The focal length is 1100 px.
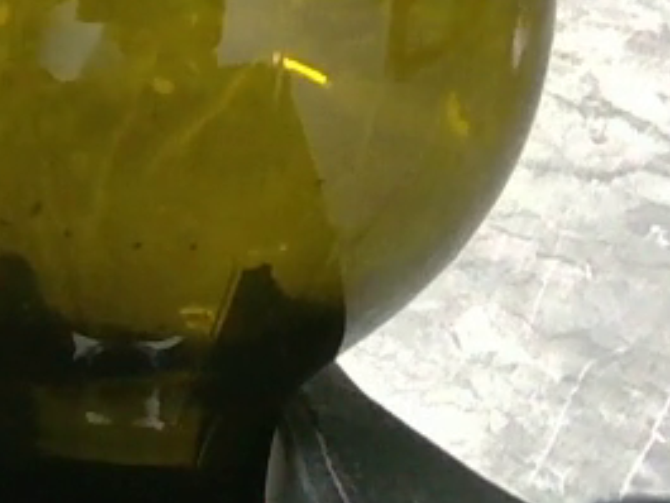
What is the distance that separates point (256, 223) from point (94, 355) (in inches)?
0.68

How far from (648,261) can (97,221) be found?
0.846 feet

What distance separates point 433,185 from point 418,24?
0.01 metres

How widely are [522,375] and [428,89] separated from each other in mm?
257

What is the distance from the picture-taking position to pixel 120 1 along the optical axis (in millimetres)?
69

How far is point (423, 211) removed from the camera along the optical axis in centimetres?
8.4

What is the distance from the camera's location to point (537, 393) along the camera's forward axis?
1.070 ft

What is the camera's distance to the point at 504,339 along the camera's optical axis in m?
0.33

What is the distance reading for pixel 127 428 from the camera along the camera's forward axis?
0.290ft

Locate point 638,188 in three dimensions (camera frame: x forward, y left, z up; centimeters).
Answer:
(31.4, -8.1, 1.8)

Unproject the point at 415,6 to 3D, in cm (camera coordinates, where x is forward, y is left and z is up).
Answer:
(7.6, -0.5, 1.7)

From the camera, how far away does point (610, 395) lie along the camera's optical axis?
0.32 meters

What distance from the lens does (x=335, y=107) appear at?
75 millimetres

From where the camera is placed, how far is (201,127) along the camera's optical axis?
0.238ft

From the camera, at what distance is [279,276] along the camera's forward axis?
0.262 feet

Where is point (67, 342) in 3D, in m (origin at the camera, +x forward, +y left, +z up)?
(0.082, 0.021, -0.007)
